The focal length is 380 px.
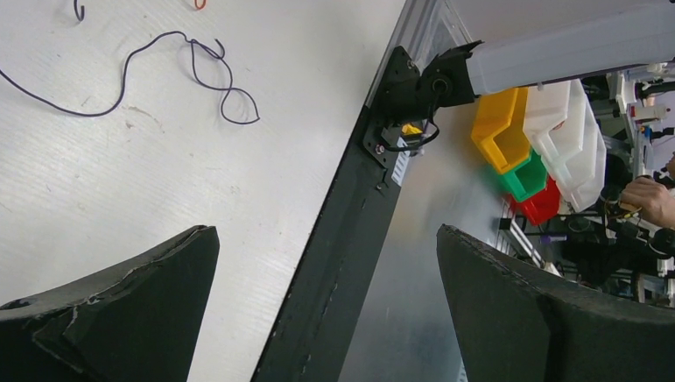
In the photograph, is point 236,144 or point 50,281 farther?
point 236,144

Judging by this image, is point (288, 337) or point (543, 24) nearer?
point (288, 337)

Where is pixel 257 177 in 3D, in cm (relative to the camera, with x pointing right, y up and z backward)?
(-8.7, 1.5, -41.4)

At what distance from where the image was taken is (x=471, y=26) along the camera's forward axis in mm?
779

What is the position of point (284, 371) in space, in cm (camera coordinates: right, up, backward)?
(-6.1, -20.6, -43.3)

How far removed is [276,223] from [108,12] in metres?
0.254

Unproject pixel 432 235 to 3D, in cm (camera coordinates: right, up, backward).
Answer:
(16.6, -7.8, -67.3)

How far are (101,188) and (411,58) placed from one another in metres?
0.512

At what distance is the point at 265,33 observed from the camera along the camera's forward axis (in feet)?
1.399

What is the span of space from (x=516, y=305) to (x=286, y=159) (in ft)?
1.233

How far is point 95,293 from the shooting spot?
0.079 m

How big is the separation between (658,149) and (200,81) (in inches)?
144.49

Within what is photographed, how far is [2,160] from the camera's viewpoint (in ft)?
0.855

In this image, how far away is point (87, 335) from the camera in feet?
0.229

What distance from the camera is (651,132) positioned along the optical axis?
2926mm

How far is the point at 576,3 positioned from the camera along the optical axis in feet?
2.194

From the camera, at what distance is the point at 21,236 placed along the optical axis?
0.878ft

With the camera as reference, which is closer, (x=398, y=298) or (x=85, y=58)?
(x=85, y=58)

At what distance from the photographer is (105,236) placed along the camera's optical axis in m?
0.306

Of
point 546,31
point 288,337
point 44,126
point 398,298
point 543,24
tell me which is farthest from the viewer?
point 543,24

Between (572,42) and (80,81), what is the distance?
440mm

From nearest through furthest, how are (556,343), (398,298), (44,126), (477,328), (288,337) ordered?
(556,343) → (477,328) → (44,126) → (288,337) → (398,298)

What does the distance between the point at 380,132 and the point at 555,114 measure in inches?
15.80
